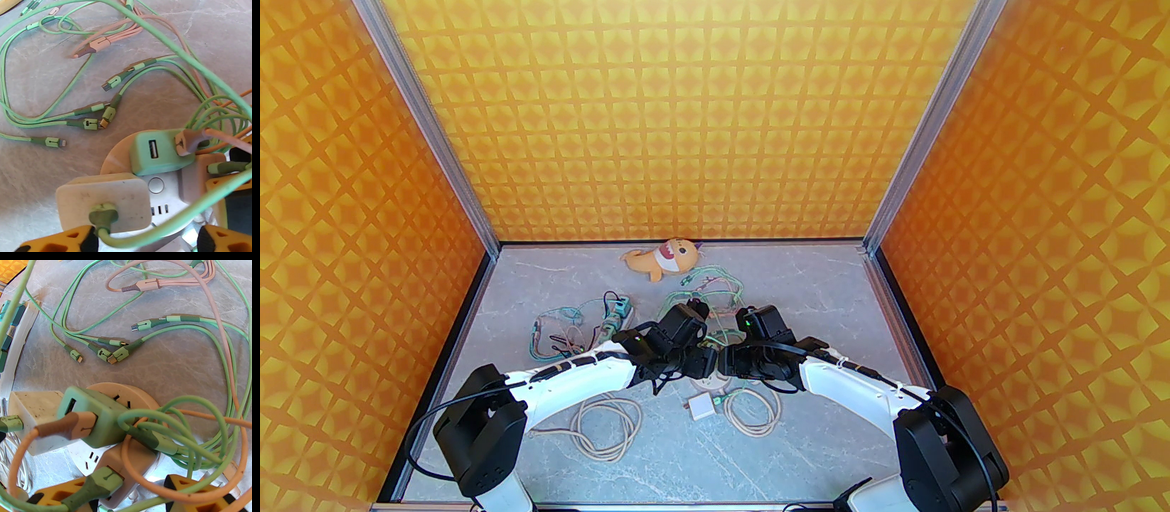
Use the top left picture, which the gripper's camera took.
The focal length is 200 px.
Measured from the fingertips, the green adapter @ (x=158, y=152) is 2.0 in away.
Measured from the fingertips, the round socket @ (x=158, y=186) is 3.2 in away.
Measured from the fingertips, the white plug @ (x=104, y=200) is 0.9 in away.
